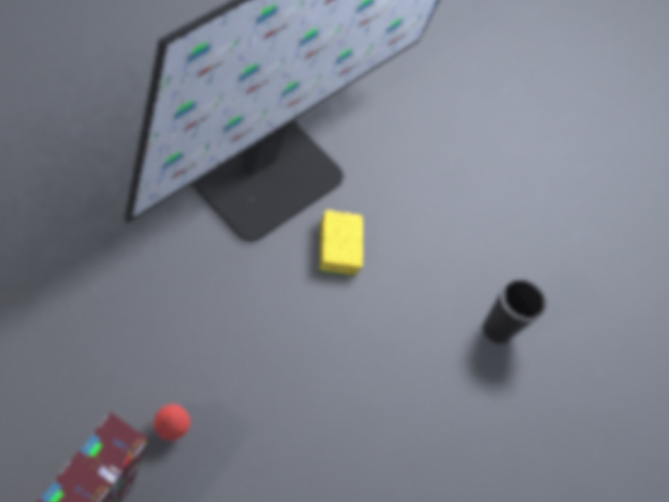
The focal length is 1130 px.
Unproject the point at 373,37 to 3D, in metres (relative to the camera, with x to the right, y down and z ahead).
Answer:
(0.054, -0.308, 1.657)

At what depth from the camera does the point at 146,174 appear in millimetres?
1434

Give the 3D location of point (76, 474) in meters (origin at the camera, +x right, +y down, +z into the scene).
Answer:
(-0.295, 0.255, 1.269)

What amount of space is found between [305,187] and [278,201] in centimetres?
5.4

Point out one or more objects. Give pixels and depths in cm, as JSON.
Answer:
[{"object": "sponge", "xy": [339, 244], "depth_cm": 171.0}, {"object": "monitor", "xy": [295, 61], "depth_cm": 151.4}]

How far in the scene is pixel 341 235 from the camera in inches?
67.73

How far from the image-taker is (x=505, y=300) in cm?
172.3

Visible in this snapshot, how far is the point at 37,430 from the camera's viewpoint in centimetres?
147.4

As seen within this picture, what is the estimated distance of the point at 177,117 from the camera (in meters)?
1.373

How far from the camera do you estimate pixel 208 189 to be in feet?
5.673

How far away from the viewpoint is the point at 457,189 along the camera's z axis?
1868mm

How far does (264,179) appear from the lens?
69.51 inches
